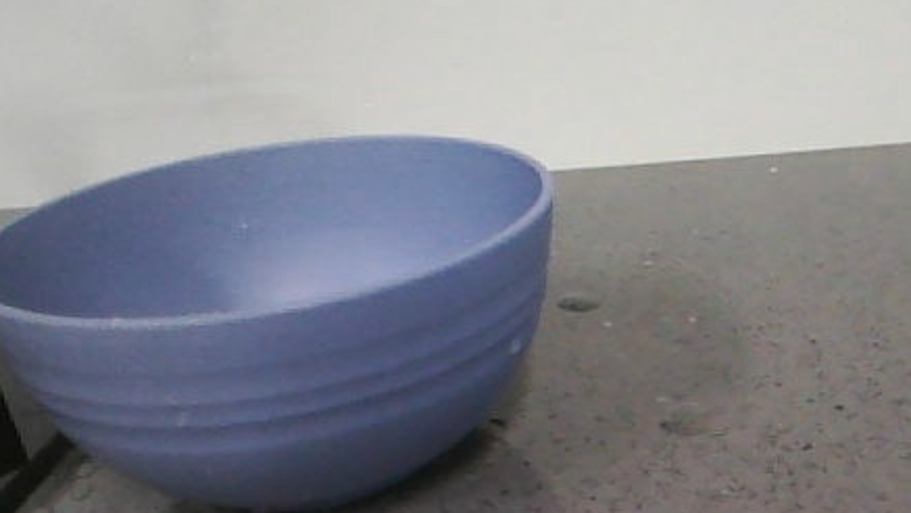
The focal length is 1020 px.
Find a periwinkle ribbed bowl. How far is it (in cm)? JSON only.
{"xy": [267, 318], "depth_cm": 20.5}
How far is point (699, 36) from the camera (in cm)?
53.9
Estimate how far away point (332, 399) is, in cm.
22.1
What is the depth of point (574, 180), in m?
0.526
